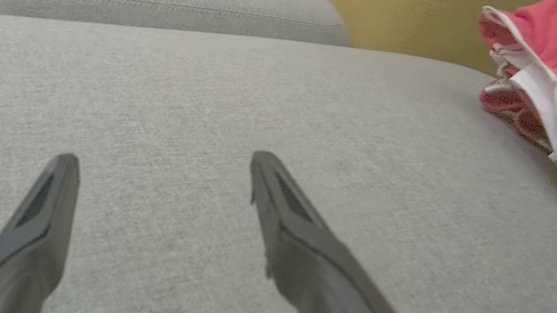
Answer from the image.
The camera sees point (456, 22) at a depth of 0.69 m.
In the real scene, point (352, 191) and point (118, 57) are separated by 0.15 m, point to point.
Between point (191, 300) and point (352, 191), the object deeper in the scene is point (352, 191).
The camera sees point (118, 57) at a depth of 0.25 m.
